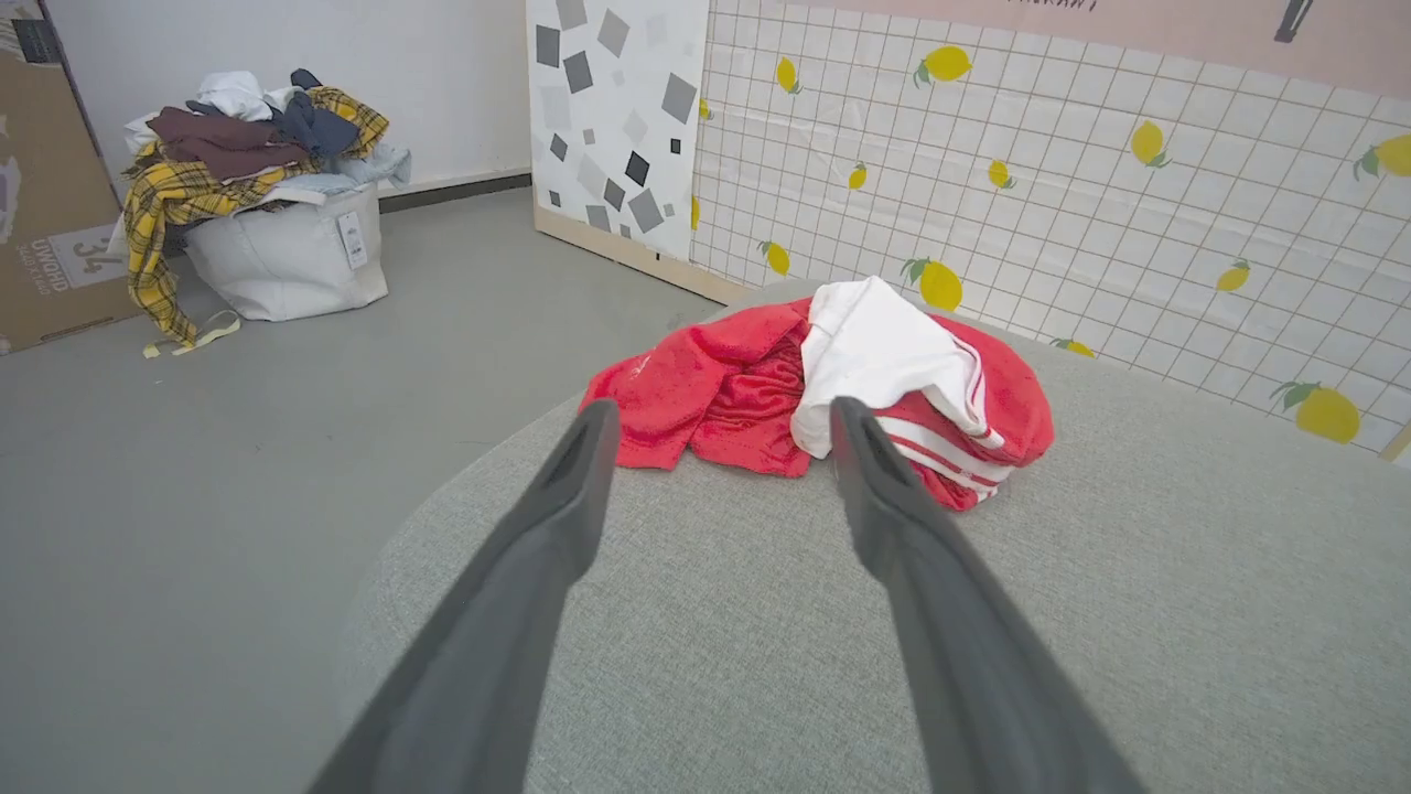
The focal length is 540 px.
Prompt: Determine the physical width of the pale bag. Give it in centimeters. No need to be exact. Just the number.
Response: 22

